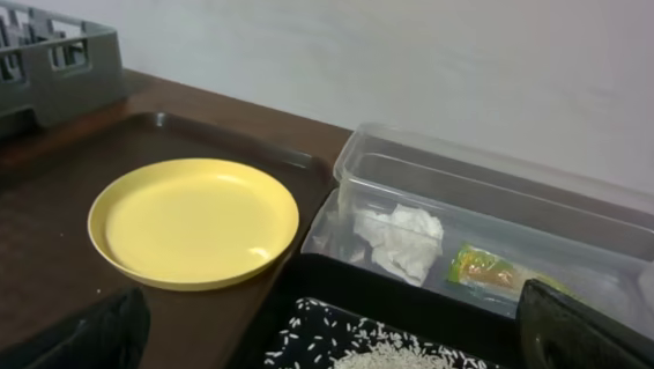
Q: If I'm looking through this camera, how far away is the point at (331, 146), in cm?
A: 56.8
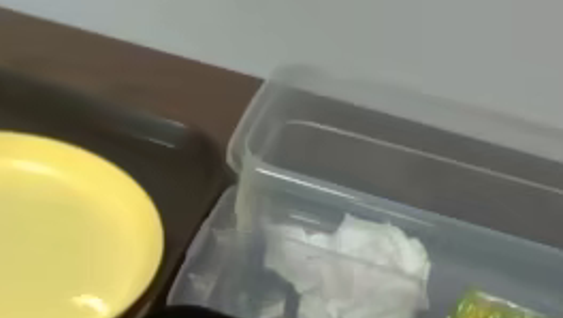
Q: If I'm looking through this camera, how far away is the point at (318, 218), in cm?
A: 39.7
